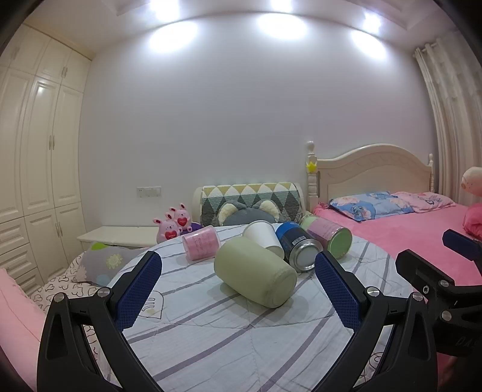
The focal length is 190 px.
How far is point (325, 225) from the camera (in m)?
0.35
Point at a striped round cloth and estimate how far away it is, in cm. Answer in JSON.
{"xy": [229, 325], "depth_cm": 17.6}
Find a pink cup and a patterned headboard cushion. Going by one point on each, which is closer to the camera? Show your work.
Pink cup: at (201, 242), depth ≈ 35.5 cm
Patterned headboard cushion: at (253, 196), depth ≈ 118.7 cm
Comparison: 35.5 < 118.7
Closer to the camera: pink cup
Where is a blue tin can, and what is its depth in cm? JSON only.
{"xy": [298, 245], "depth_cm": 28.6}
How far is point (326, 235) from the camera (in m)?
0.32
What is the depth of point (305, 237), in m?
0.30
